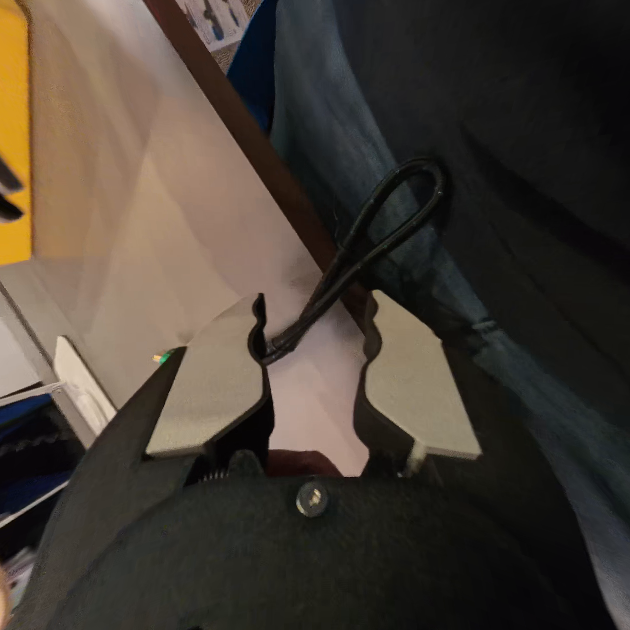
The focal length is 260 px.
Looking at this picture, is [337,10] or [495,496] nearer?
[495,496]

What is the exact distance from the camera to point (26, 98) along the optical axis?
0.21m

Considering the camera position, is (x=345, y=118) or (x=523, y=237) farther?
(x=345, y=118)

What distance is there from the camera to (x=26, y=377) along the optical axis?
345.8 centimetres

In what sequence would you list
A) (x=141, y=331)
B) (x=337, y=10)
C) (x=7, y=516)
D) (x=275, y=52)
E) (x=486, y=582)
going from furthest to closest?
(x=7, y=516) → (x=141, y=331) → (x=275, y=52) → (x=337, y=10) → (x=486, y=582)

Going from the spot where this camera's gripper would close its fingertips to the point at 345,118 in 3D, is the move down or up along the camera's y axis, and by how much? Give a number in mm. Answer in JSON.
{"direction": "up", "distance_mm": 90}

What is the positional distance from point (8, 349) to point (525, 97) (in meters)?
5.31

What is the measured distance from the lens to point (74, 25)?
163 mm

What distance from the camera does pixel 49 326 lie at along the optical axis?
1.360ft

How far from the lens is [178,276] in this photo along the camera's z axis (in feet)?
0.64

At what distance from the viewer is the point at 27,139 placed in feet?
0.77

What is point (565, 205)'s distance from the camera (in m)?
0.08

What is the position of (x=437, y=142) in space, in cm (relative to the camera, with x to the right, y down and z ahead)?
(4.6, -6.5, 9.9)

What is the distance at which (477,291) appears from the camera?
0.376 ft

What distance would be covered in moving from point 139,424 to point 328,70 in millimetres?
176

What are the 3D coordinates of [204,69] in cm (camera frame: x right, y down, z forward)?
(-5.9, -13.2, 14.2)

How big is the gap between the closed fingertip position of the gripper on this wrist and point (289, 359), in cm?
4.7

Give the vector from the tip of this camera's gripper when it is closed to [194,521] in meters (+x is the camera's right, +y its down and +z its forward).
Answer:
(-0.021, 0.047, -0.097)

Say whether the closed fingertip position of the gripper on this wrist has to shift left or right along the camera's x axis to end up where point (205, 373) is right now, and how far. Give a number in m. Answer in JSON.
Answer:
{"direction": "left", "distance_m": 0.033}

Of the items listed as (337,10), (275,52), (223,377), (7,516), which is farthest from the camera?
(7,516)

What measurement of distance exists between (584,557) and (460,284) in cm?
9.7

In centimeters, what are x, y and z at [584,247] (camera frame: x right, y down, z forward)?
(7.9, -2.0, 7.7)

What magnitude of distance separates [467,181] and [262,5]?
659 millimetres

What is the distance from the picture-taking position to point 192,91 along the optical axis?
0.447 feet

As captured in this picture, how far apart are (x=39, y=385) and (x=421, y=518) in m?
2.32

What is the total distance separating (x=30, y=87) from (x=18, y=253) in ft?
0.65

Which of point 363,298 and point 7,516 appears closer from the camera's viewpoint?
point 363,298
